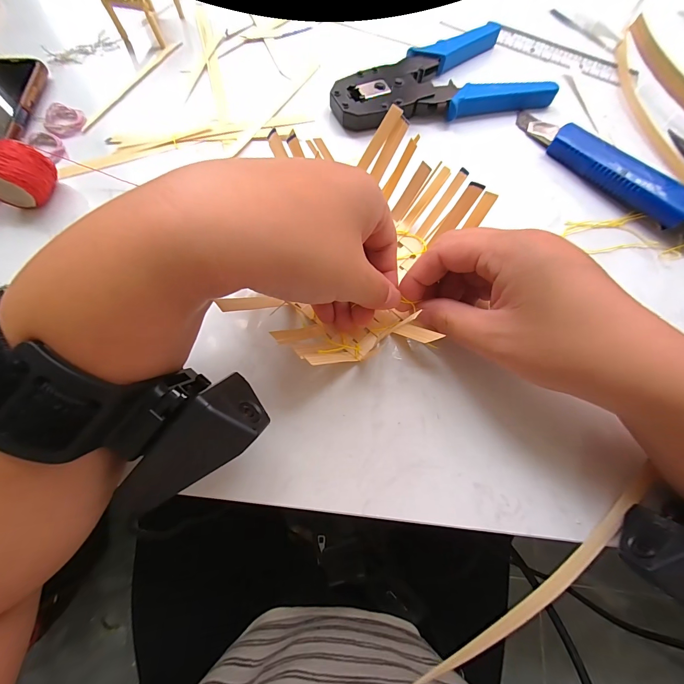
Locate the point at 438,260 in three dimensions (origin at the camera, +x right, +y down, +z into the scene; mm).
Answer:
(53, -45, 176)

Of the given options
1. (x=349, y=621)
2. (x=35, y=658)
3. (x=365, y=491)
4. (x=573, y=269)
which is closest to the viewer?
(x=573, y=269)

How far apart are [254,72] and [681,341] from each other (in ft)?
1.201

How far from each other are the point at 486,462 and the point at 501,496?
0.019 metres

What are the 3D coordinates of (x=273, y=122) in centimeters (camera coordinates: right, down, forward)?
(-5.8, -18.6, 27.3)

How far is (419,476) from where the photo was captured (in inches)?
7.24

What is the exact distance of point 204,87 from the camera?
0.283 m

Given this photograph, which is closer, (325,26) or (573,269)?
(573,269)

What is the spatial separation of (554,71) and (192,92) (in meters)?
0.336

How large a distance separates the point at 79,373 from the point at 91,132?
267 mm

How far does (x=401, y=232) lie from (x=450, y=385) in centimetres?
11.6

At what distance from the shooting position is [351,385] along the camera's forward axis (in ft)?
0.657

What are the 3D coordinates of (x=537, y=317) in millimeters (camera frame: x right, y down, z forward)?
(87, -11, 142)

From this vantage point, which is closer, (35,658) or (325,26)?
(325,26)

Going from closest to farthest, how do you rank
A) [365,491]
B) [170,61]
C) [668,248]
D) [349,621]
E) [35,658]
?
[365,491] < [668,248] < [170,61] < [349,621] < [35,658]

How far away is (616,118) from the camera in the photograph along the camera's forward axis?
288mm

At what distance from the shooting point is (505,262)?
0.494 ft

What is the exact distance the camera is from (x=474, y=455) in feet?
0.620

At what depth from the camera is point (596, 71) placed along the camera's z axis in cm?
31.1

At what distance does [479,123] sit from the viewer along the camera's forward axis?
0.936 feet

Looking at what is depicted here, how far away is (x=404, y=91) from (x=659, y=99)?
0.806 feet

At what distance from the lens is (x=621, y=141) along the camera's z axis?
0.281m

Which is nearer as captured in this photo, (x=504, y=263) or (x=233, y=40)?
(x=504, y=263)
